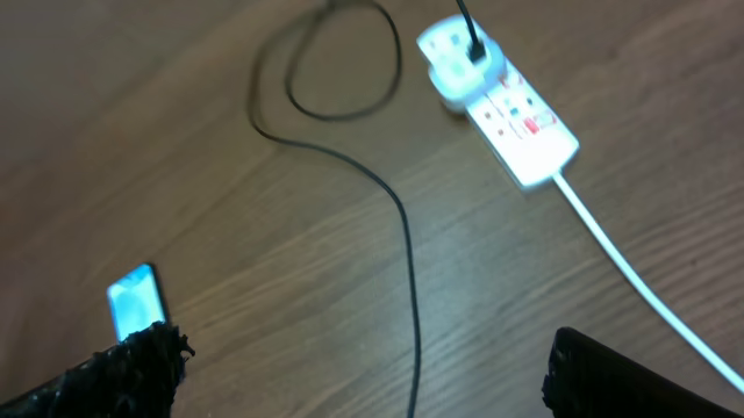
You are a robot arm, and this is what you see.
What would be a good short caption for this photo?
Power strip and cables on a wooden surface
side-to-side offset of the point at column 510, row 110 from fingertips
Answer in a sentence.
Measured sideways from the fingers, the position of the point at column 510, row 110 is 0.14 m right.
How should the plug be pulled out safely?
Grip the body of the plug firmly and pull it straight out, rather than tugging on its cable.
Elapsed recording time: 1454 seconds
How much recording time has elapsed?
The elapsed recording time is 1454 seconds.
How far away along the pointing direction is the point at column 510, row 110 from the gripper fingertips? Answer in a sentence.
The forward distance from the fingertips along the tool axis to the point at column 510, row 110 is 0.30 m.
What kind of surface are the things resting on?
They are resting on a brown surface with a wood grain.
